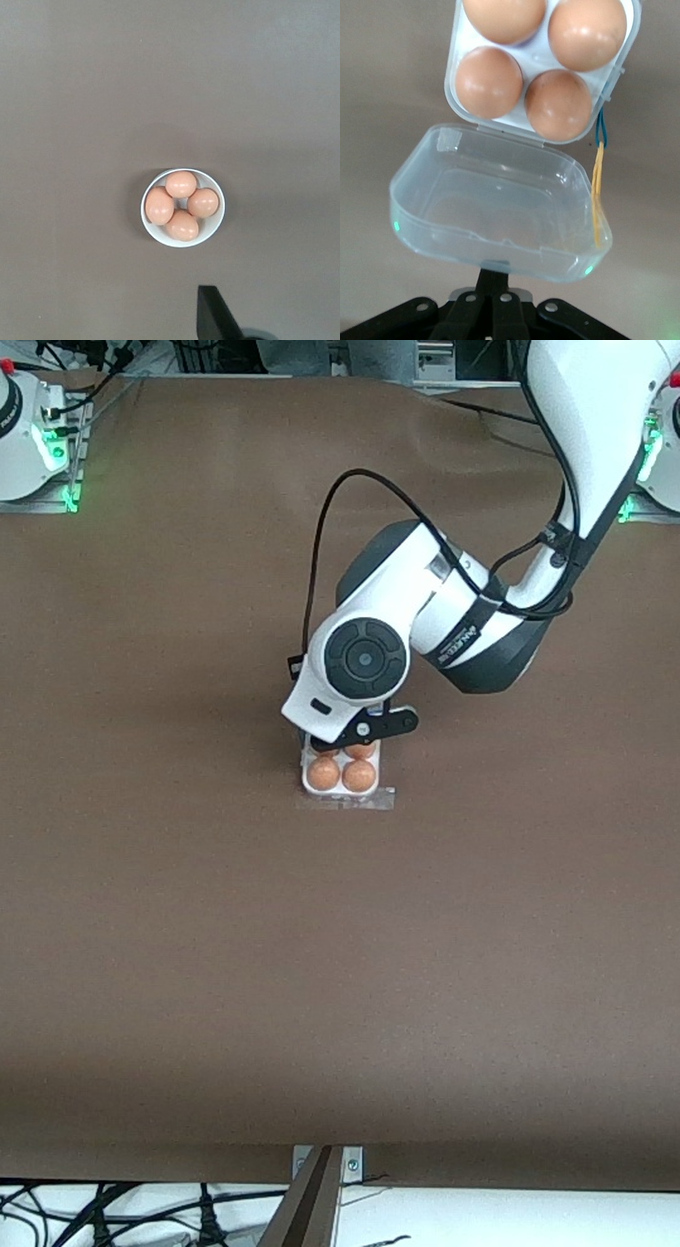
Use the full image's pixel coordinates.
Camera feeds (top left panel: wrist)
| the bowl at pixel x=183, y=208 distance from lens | 0.539 meters. |
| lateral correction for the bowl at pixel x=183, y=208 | 0.112 meters right. |
